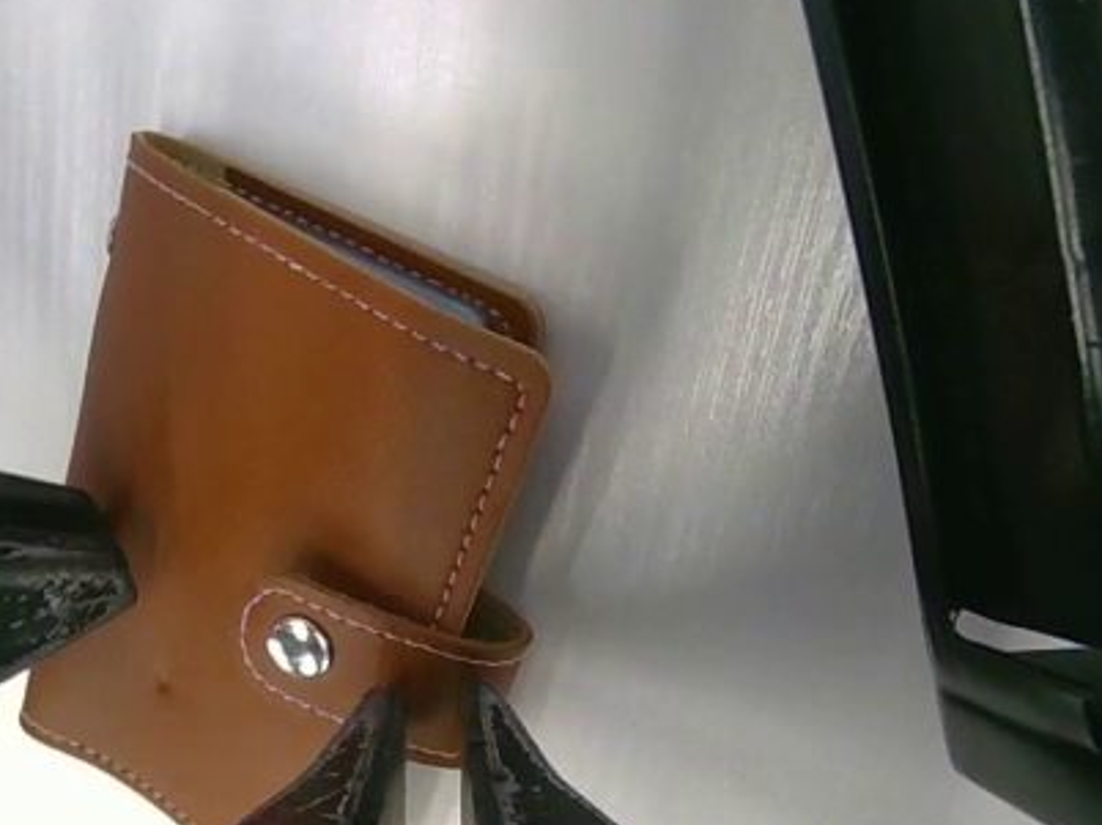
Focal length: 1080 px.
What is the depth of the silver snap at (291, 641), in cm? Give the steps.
Actual size: about 1.0 cm
Edge pixels: (274, 624), (323, 672)
Size in pixels = sqrt((323 - 274)^2 + (672 - 624)^2) = 69 px
Distance from the camera = focal length * actual size / size in pixels = 1080 * 1.0 / 69 = 15.7 cm
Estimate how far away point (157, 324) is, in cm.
16.0
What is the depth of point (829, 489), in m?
0.13
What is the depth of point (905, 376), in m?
0.09
